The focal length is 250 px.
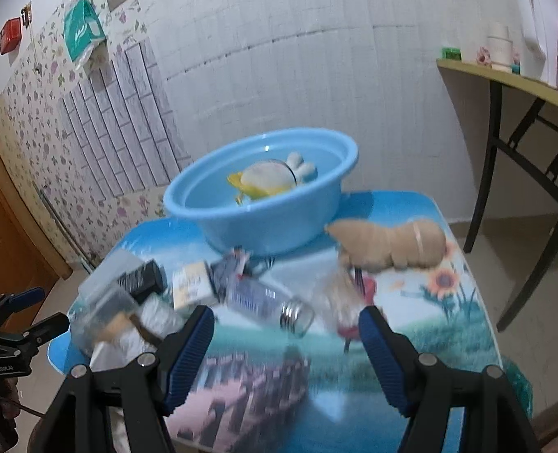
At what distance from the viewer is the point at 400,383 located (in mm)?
61

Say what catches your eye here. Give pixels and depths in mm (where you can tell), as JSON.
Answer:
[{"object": "basin", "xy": [260, 215], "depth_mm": 236}, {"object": "clear bottle", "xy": [264, 297]}, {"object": "side desk", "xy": [536, 88]}, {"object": "tan plush", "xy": [392, 242], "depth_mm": 221}]

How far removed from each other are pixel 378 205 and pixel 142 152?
91.9 centimetres

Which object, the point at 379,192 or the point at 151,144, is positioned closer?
the point at 379,192

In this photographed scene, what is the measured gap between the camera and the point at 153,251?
38.3 cm

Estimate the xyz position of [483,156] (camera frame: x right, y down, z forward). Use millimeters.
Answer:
(751, -274, 678)

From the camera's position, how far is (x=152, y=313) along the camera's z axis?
22.7 centimetres

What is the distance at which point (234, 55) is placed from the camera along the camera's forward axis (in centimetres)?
63.5

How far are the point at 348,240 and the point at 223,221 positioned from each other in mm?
122

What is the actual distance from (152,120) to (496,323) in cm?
142.8

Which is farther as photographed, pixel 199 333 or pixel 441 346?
pixel 441 346

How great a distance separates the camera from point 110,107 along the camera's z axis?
75.9 centimetres

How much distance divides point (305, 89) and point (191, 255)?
23.78 inches

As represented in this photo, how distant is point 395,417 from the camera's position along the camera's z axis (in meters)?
0.12

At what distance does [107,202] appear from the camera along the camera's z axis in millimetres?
1068

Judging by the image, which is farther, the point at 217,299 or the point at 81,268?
the point at 81,268

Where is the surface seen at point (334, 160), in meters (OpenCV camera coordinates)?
(0.076, -0.092, 0.335)

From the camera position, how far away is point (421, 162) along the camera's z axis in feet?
2.49
